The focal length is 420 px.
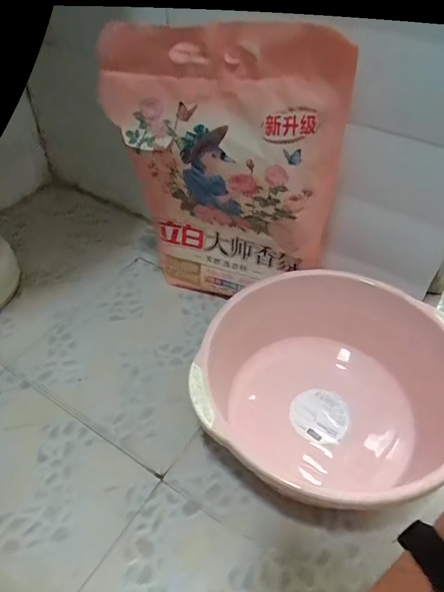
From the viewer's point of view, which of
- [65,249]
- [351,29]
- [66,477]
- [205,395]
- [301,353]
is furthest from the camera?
[65,249]

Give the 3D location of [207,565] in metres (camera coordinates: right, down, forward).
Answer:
(-0.016, 0.294, 0.459)

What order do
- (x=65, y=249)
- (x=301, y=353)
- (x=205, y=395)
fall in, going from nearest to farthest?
(x=205, y=395)
(x=301, y=353)
(x=65, y=249)

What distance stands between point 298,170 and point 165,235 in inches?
10.67

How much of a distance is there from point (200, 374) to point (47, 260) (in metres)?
0.519

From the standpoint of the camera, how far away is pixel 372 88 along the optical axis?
408mm

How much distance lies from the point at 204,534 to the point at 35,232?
65.3 cm

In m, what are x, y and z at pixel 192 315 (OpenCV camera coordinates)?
(-0.050, 0.033, 0.717)

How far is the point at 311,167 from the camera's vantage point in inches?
19.82

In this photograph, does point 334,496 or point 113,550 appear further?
point 113,550

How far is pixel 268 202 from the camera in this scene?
556 millimetres

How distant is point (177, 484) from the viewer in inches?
20.32

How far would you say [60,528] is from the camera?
0.489m

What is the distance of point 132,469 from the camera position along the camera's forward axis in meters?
0.532

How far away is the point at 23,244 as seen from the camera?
2.799 ft

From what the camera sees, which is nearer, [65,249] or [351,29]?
[351,29]

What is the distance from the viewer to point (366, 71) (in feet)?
1.283

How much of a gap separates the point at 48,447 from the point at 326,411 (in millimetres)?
375

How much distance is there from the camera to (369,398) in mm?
689

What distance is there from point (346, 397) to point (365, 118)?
0.428 meters

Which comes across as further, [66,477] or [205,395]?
[66,477]

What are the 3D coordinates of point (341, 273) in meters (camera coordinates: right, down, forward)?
(0.166, -0.031, 0.585)
